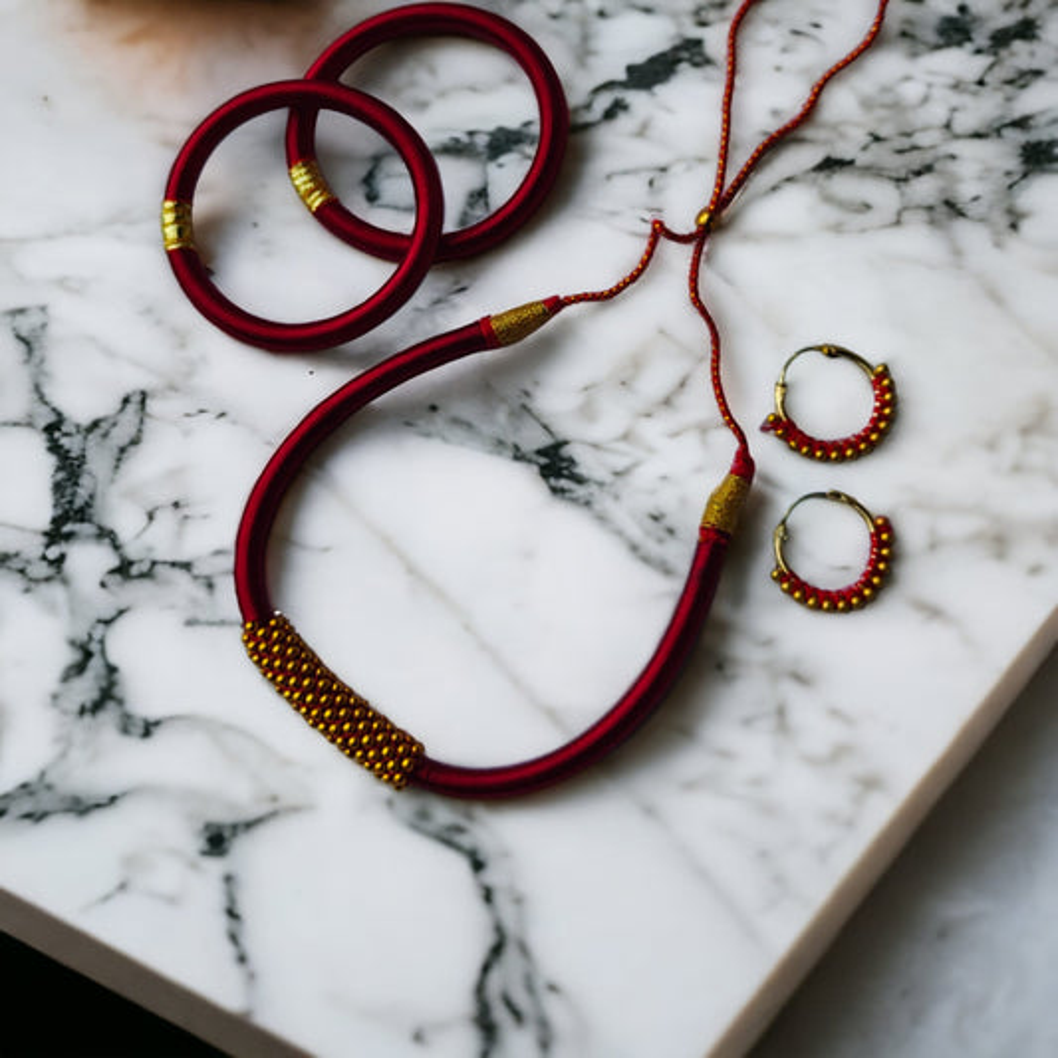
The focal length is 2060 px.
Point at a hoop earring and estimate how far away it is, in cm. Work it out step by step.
Position in the image: (840, 443)
Edges: (765, 431), (896, 394)
Apparent size = sqrt((896 - 765)^2 + (431 - 394)^2) = 136 px
True size: about 3.3 cm
Distance = focal length * true size / apparent size = 2060 * 3.3 / 136 = 50.0 cm
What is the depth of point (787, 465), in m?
0.501
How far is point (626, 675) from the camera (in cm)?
48.5
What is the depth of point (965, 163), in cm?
52.9
